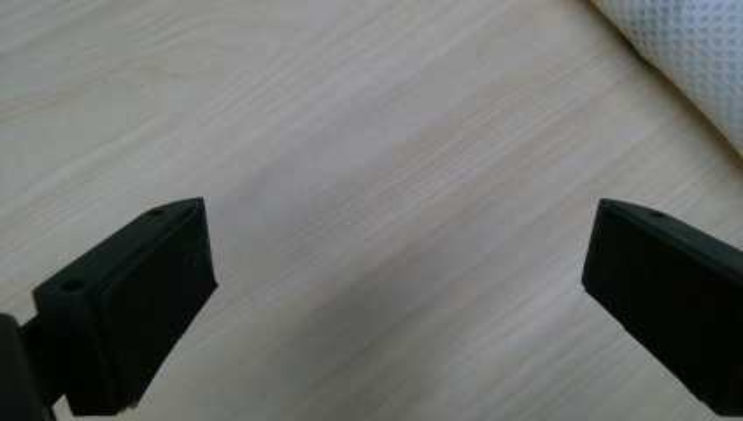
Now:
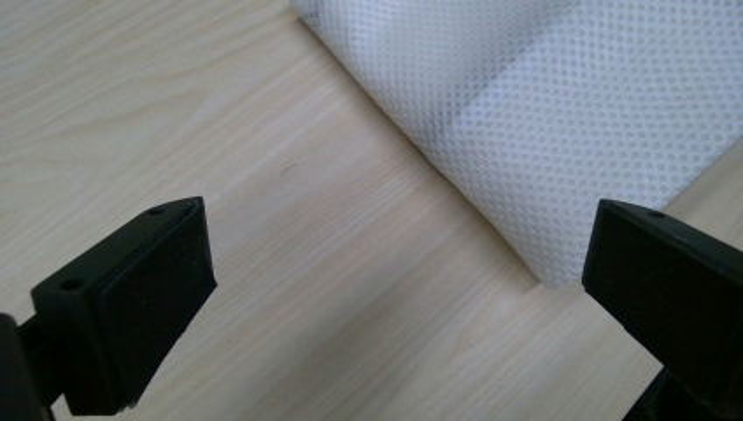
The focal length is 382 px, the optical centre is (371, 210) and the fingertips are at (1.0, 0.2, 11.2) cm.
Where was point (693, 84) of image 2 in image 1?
out of view
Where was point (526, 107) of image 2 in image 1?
out of view
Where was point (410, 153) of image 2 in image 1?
[616, 41]
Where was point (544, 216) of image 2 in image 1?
out of view
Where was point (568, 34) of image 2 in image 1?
out of view
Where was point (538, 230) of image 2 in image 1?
out of view
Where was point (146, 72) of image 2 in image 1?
out of view
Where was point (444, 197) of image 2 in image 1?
[651, 90]
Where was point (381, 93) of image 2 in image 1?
out of view
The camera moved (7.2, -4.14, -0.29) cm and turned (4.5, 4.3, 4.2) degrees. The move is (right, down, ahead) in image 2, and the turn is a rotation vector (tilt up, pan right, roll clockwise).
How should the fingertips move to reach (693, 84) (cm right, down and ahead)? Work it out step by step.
Match in image 1: out of view, so can't triangulate
Depth ~ 17.0 cm
Right of the camera ~ 14.5 cm
Down from the camera ~ -5.7 cm
Offset = (right, down, depth) - fingertips = (14.5, -5.7, 17.0) - (1.0, 0.2, 11.2) = (13.5, -5.9, 5.8) cm
Between the fingers? no
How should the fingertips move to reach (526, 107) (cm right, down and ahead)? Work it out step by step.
Match in image 1: out of view, so can't triangulate
Depth ~ 17.2 cm
Right of the camera = (x - centre x) * depth / focal length = (526 - 371) * 17.2 / 382 = 7.0 cm
Down from the camera = (y - centre y) * depth / focal length = (107 - 210) * 17.2 / 382 = -4.6 cm
Offset = (right, down, depth) - fingertips = (7.0, -4.6, 17.2) - (1.0, 0.2, 11.2) = (6.0, -4.8, 6.0) cm
Between the fingers? no
